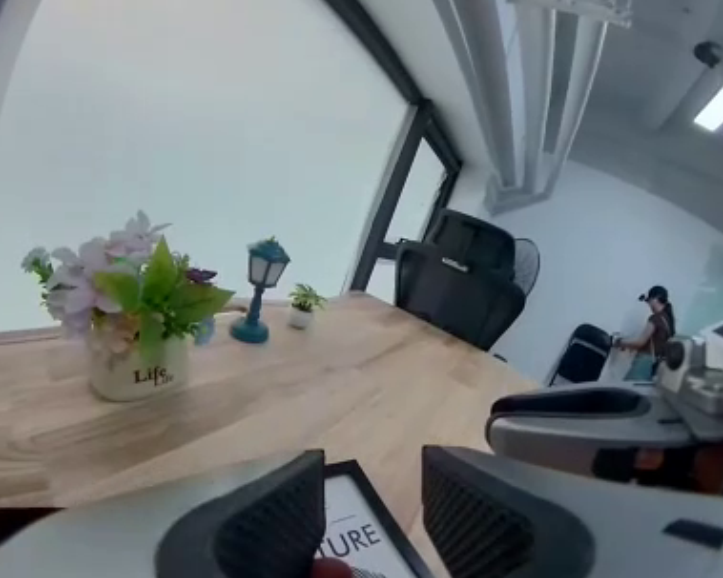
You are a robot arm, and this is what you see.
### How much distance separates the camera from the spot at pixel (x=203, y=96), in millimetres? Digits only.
651

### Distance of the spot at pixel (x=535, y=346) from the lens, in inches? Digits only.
104.2

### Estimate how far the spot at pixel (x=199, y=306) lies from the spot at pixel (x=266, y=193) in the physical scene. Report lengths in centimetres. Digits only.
78.7

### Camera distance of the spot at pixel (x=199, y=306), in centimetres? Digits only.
28.7

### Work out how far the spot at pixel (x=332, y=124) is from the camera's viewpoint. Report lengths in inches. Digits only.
42.8

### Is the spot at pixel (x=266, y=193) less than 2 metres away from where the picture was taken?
yes

